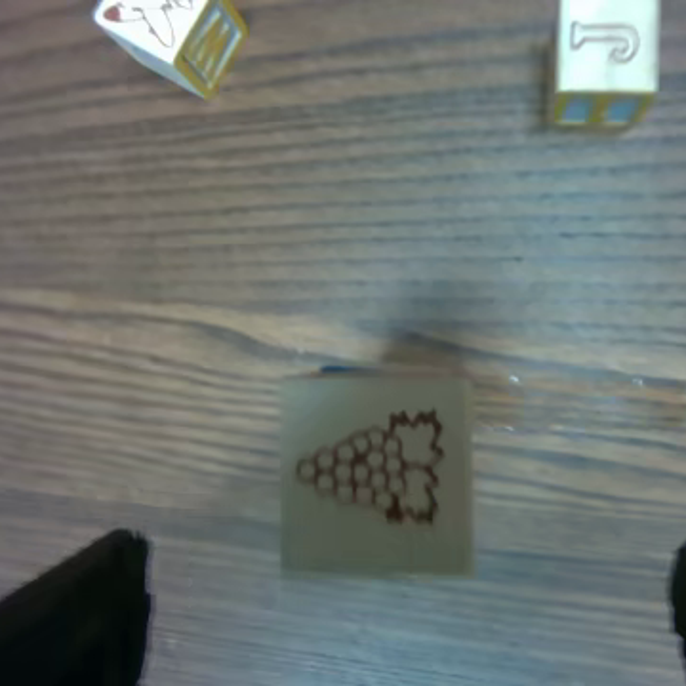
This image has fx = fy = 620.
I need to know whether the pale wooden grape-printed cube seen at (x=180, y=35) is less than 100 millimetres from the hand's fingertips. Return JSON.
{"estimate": false}
